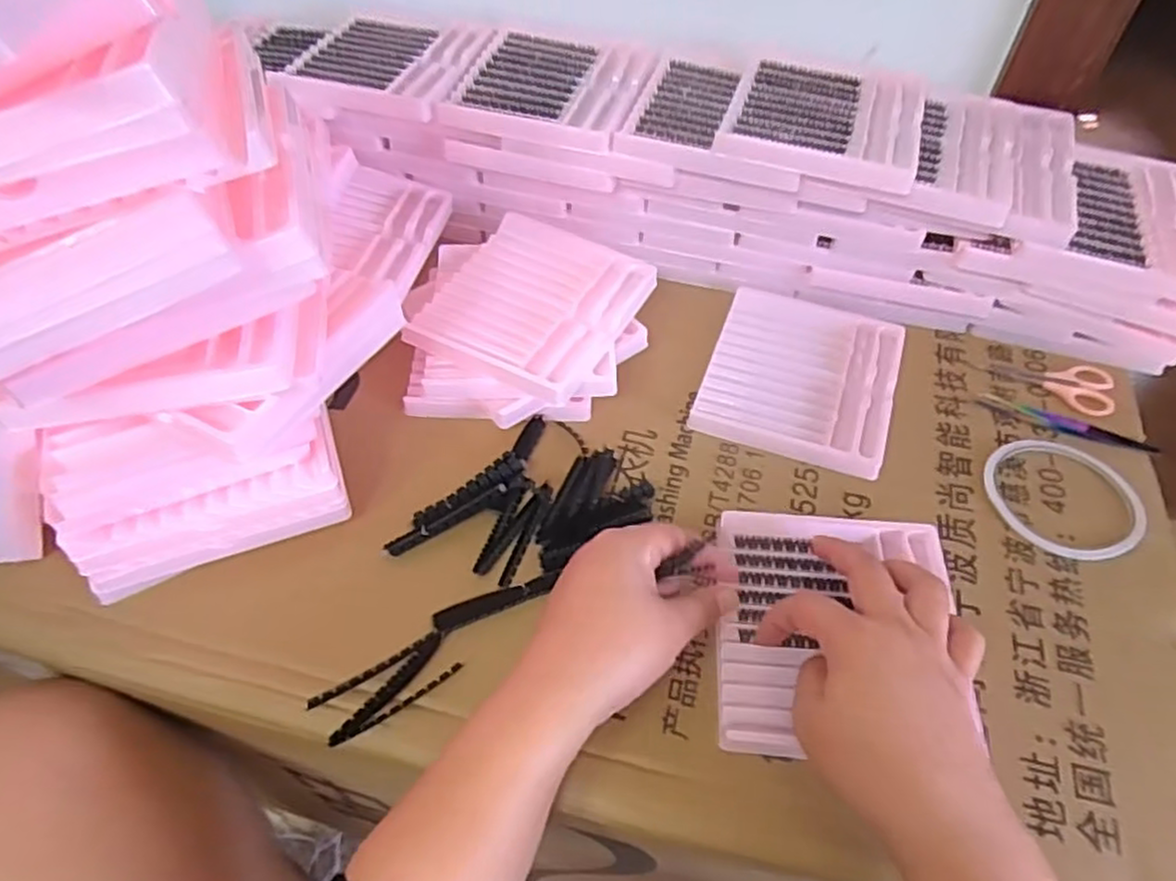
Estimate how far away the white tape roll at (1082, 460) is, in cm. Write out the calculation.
Edge pixels: (989, 455), (1139, 544)
Real size ≈ 11.2 cm
Size in the image = sqrt((1139 - 989)^2 + (544 - 455)^2) = 174 px
Focal length ≈ 730 px
Distance from the camera = focal length * real size / size in the image = 730 * 11.2 / 174 = 47.0 cm
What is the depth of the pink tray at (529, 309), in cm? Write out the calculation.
Edge pixels: (402, 336), (654, 269)
Real size ≈ 18.7 cm
Size in the image = sqrt((654 - 402)^2 + (336 - 269)^2) = 261 px
Distance from the camera = focal length * real size / size in the image = 730 * 18.7 / 261 = 52.3 cm
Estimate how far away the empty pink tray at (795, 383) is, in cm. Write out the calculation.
Edge pixels: (709, 362), (893, 408)
Real size ≈ 14.0 cm
Size in the image = sqrt((893 - 709)^2 + (408 - 362)^2) = 190 px
Distance from the camera = focal length * real size / size in the image = 730 * 14.0 / 190 = 53.8 cm
